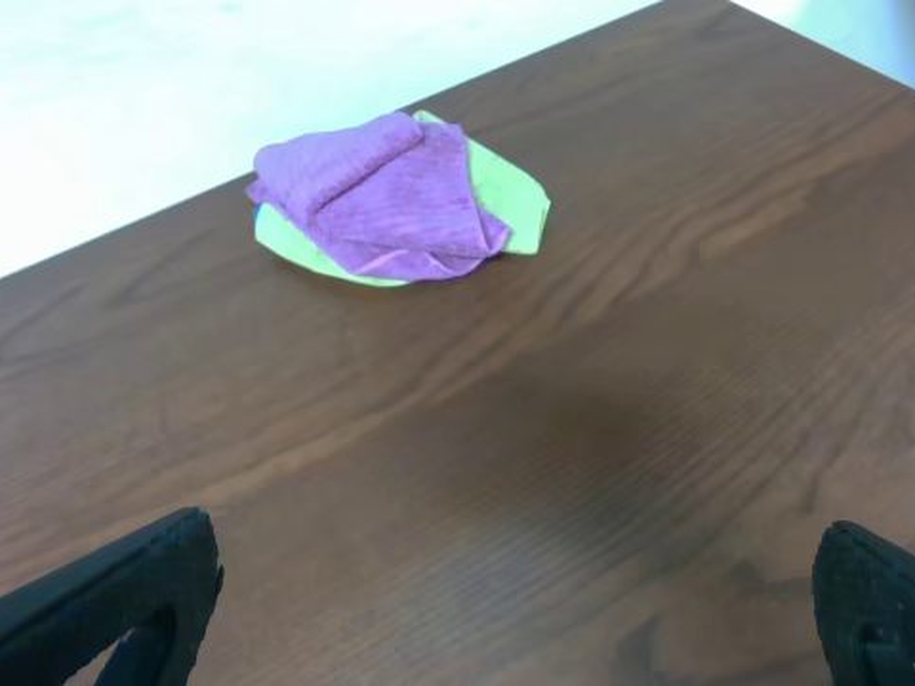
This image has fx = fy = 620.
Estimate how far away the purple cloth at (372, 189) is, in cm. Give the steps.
Physical size ≈ 12.2 cm
Edge pixels: (357, 128), (394, 278)
Apparent size = sqrt((394 - 357)^2 + (278 - 128)^2) = 154 px
Depth = focal length * physical size / apparent size = 620 * 12.2 / 154 = 49.1 cm
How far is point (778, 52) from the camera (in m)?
0.61
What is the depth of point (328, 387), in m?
0.43
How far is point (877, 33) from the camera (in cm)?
99.9
